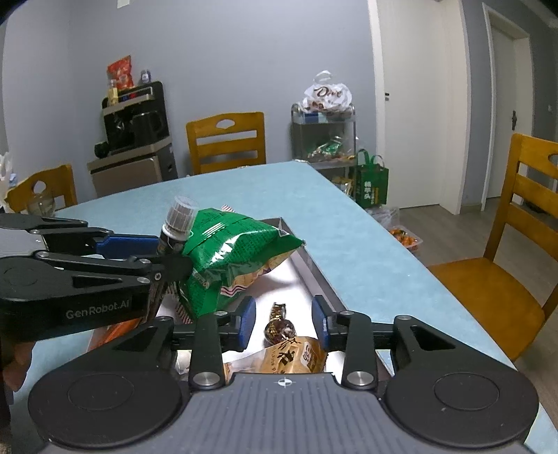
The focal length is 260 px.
Tell me: the spot @ (279,326) or the gold snack pack @ (296,356), which is nearer the camera?
The gold snack pack is nearer.
Say how far the green chip bag @ (236,251) is from the gold snack pack @ (296,356). No need to be exact.
Close to 0.10 m.
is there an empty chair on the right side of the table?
Yes, there's an empty chair on the right.
How far is the spot at pixel (438,59) beyond the spot @ (319,279) as seen from the camera? No need to be exact.
The spot at pixel (438,59) is farther by 1.15 m.
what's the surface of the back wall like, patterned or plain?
plain grey
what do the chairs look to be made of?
They look like they're made of wood.
How far do you reckon the spot at pixel (438,59) is from the spot @ (279,326)? No need to be exact.
That's roughly 2.22 m.
